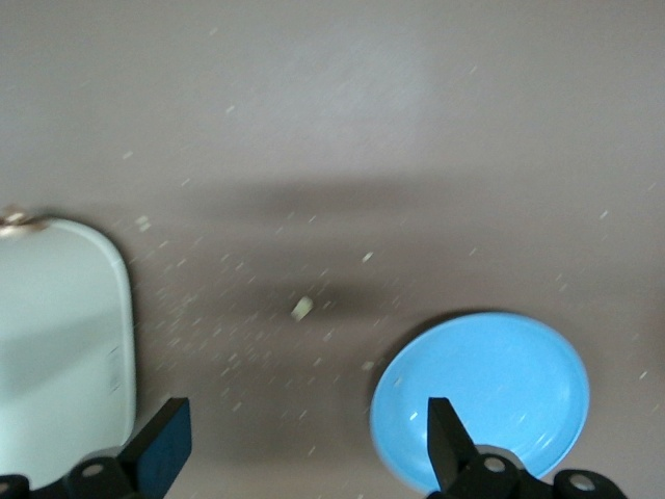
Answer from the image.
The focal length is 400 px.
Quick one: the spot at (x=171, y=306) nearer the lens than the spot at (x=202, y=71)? No
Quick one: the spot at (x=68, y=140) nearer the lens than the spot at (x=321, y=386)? Yes
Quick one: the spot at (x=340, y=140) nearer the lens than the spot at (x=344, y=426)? Yes
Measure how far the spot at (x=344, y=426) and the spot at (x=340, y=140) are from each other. Approx. 27.5 centimetres
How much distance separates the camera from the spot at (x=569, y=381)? Approx. 36.9 centimetres
